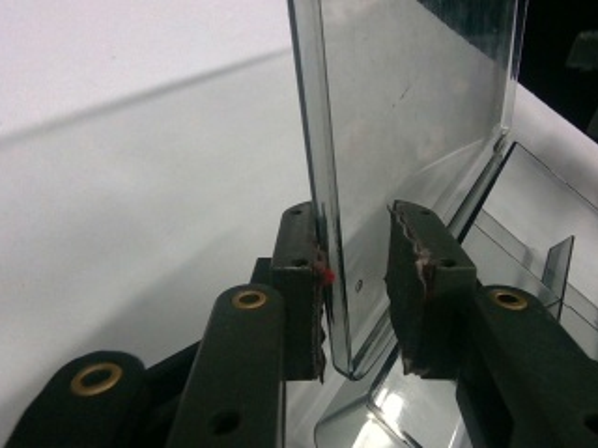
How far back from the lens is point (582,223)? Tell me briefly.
Close to 0.211 m.
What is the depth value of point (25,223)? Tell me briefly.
About 0.135 m from the camera.
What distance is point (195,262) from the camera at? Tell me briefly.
It's about 0.149 m away.
